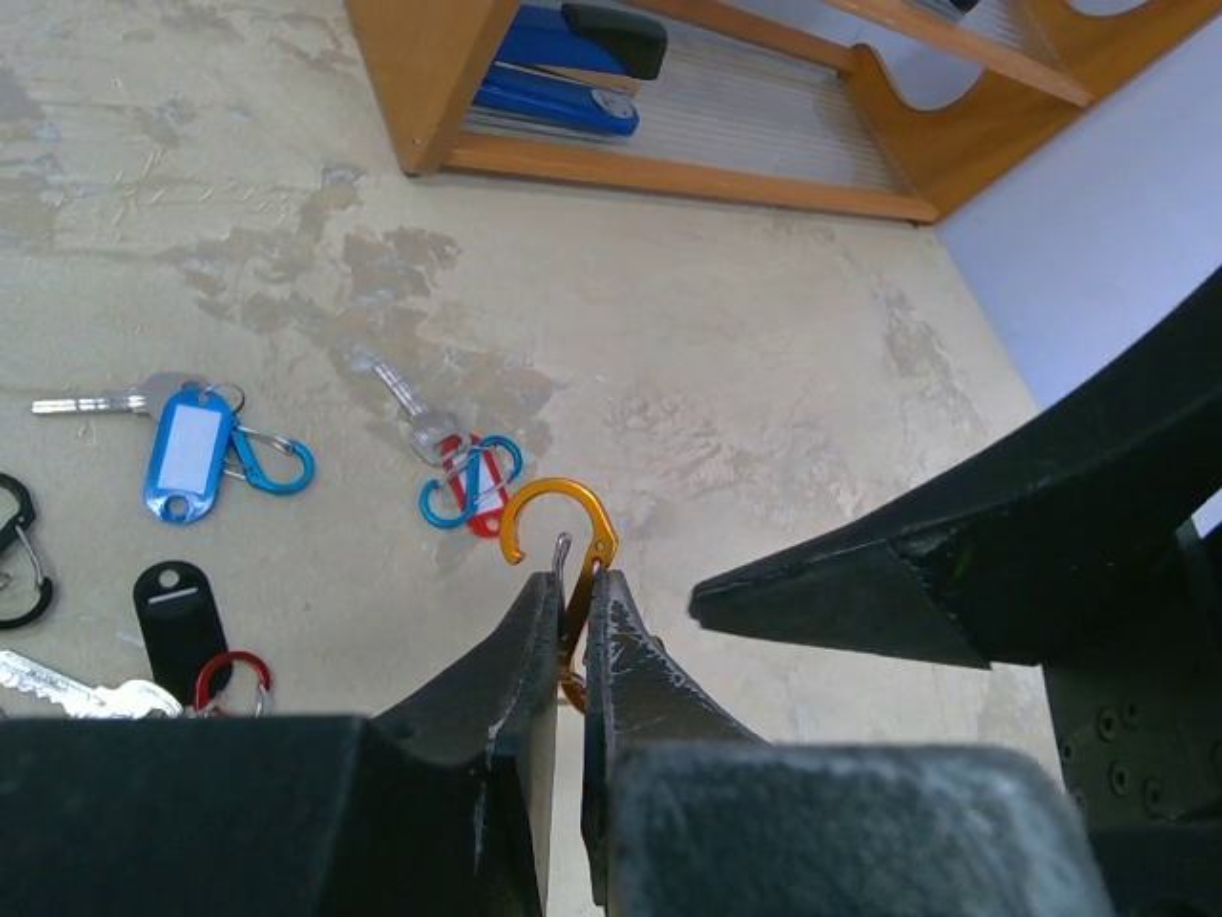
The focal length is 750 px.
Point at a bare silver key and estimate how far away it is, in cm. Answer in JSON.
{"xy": [138, 698], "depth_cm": 22.8}
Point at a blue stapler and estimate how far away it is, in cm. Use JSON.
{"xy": [579, 37], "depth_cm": 40.2}
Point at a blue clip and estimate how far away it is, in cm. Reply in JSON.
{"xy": [506, 444], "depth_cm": 32.7}
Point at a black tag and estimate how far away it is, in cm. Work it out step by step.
Pixel: (176, 610)
Opposite edges: (164, 562), (195, 680)
Size in pixels = sqrt((195 - 164)^2 + (680 - 562)^2) = 122 px
Physical size ≈ 4.1 cm
Distance from the camera = focal length * physical size / size in pixels = 750 * 4.1 / 122 = 25.2 cm
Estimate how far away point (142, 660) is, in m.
0.235
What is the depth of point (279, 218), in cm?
32.4
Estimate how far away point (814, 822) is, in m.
0.030
